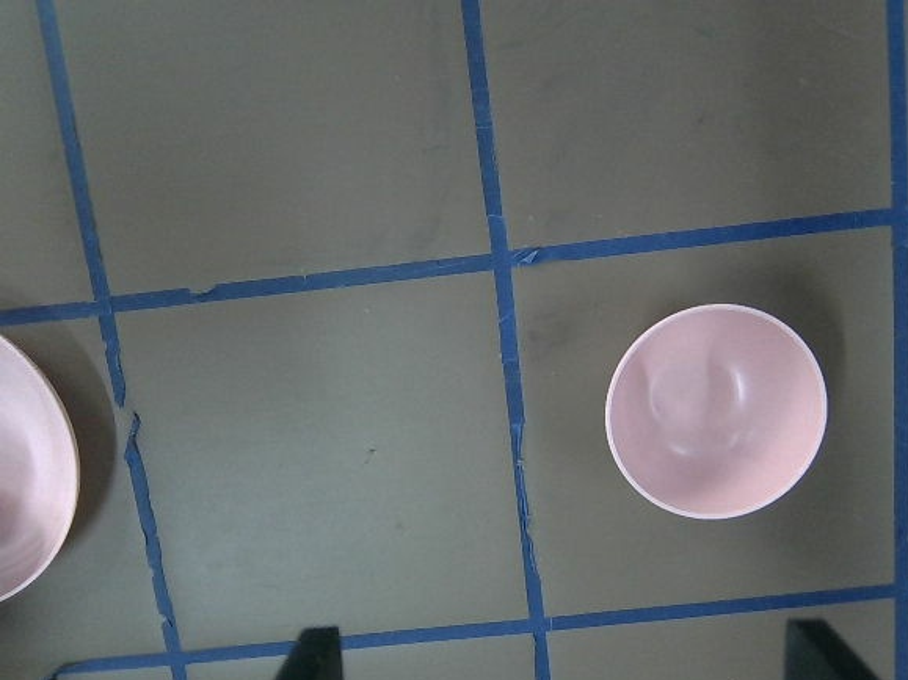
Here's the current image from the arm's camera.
**Along the gripper's pointing direction, how far is the fingertip plane from the bowl located at (715, 398)? Report lengths in centimetres.**
28.1

**Along the tool's up/down axis, how far is the bowl located at (715, 398) from the gripper's pointing line? Report lengths in centimetres. Positive means up.**
1.7

**The bowl located at (715, 398) sits on which side of the fingers, left or right?**
right

